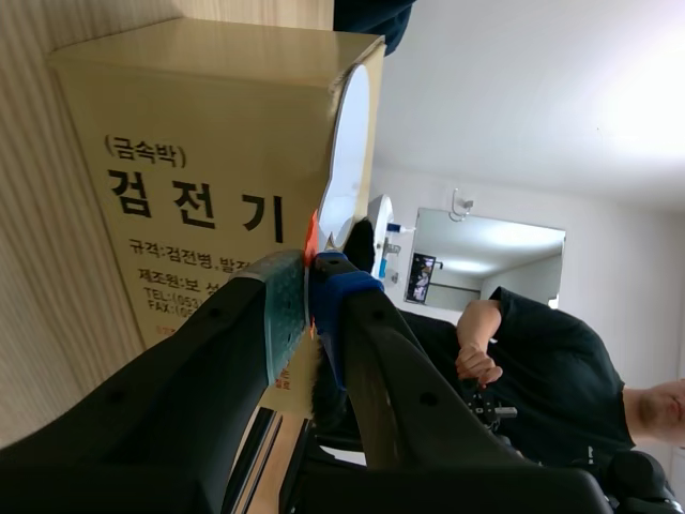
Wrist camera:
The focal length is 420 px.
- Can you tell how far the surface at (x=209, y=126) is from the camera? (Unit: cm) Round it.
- roughly 14 cm
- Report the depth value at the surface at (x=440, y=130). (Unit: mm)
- roughly 2036 mm
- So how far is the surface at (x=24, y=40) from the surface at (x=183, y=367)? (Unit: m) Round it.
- roughly 0.14 m
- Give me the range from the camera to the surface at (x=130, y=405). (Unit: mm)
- roughly 61 mm
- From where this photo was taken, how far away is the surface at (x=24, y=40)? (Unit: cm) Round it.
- roughly 14 cm
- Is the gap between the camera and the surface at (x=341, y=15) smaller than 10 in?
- no
